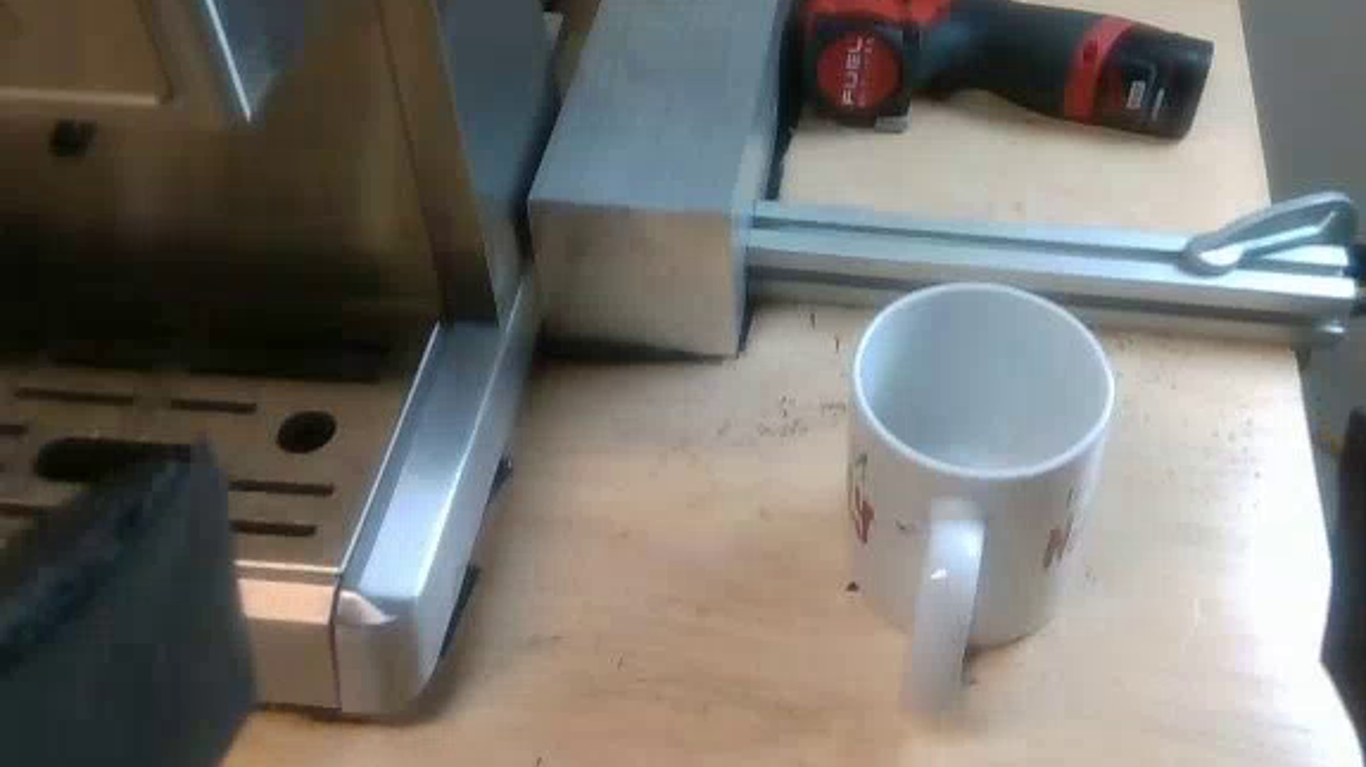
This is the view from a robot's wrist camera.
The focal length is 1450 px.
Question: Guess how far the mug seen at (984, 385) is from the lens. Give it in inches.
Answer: 19.9 in.

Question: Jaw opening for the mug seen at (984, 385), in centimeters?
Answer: 7.5 cm.

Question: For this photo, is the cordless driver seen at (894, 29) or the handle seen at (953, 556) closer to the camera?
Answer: The handle.

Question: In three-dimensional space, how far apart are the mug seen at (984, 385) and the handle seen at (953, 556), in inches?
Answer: 3.9 in.

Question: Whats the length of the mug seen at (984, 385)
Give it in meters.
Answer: 0.121 m.

